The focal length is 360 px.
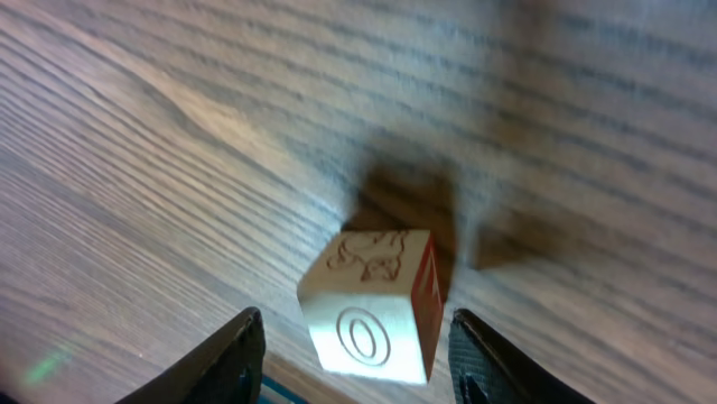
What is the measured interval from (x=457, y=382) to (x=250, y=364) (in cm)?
5.3

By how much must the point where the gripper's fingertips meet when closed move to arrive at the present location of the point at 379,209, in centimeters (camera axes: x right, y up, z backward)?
(0.7, 3.2, -1.3)

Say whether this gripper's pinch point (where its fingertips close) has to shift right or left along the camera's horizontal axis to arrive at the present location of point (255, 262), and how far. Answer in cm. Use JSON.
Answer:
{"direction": "left", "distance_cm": 3.7}

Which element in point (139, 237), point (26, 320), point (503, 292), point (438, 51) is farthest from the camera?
point (26, 320)

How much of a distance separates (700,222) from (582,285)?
0.096 feet

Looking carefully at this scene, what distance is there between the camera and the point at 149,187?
0.455 ft

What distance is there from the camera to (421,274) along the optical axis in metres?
0.094

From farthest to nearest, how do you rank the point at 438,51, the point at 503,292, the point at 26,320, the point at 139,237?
the point at 26,320, the point at 139,237, the point at 503,292, the point at 438,51

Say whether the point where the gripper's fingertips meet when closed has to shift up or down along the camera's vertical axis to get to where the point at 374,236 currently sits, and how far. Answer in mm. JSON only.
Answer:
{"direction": "up", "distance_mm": 24}

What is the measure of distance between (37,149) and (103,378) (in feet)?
0.543

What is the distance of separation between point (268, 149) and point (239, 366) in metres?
0.061

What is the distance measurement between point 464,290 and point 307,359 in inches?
3.09

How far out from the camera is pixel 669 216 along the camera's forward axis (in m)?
0.082

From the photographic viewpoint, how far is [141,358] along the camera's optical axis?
0.671ft

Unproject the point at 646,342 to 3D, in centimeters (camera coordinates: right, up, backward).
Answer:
(7.9, -3.9, -9.8)

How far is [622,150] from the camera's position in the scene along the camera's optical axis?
8.0cm

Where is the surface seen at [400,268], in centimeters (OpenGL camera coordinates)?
(1.1, -1.7, -9.1)

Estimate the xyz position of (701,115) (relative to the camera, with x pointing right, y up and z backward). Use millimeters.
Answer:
(70, 17, -72)

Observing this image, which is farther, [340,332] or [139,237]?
[139,237]

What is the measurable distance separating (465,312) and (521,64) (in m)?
0.061

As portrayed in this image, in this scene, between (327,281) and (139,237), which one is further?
(139,237)

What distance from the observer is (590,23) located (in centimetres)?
7.2

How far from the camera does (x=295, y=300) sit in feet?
0.454

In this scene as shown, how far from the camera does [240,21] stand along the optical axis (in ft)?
0.317

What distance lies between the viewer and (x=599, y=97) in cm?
7.7

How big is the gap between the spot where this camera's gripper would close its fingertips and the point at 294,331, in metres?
0.060

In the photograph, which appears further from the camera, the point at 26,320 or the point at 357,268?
the point at 26,320
